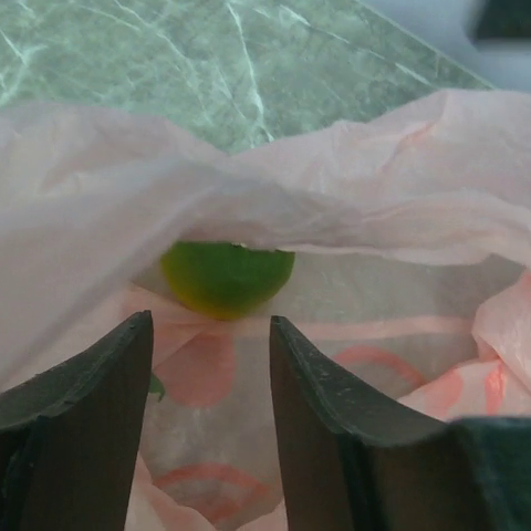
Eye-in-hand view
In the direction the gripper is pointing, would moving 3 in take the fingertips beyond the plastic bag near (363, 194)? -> yes
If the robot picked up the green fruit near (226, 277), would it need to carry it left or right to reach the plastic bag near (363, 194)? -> right
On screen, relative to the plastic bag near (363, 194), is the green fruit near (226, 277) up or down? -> down
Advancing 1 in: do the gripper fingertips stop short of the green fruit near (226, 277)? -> yes
